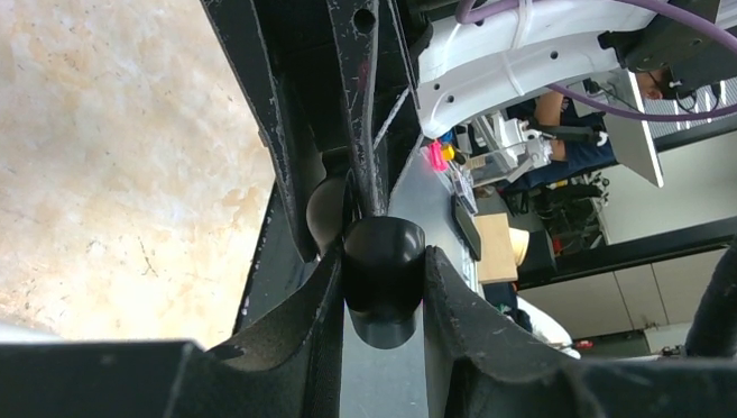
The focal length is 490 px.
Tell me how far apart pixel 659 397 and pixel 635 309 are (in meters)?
4.795

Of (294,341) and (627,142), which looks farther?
(627,142)

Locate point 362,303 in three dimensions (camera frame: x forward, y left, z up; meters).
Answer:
(0.137, 0.001, -0.026)

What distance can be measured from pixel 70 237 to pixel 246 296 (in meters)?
0.159

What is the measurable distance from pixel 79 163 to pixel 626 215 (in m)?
4.569

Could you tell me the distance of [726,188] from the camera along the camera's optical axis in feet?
12.980

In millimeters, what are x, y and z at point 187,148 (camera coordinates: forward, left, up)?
(422, 156, 52)

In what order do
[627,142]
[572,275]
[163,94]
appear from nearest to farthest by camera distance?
[163,94] → [627,142] → [572,275]

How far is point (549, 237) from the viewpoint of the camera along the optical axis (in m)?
4.089

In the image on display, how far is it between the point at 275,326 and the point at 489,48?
29.7 cm

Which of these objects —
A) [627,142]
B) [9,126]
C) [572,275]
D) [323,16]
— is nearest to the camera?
[323,16]

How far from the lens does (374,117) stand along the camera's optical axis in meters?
0.198

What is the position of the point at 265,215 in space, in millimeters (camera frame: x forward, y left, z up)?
(489, 103, -6)

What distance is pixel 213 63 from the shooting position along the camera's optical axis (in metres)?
0.479

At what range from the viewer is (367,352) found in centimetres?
57.6

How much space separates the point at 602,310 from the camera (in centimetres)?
421.0

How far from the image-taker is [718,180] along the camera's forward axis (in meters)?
3.987

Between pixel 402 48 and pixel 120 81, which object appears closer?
pixel 402 48

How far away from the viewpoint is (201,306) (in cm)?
39.0

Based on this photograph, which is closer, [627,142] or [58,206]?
[58,206]

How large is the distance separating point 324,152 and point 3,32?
0.250m

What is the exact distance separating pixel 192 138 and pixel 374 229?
0.340 m

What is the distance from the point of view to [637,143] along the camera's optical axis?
3.497 ft
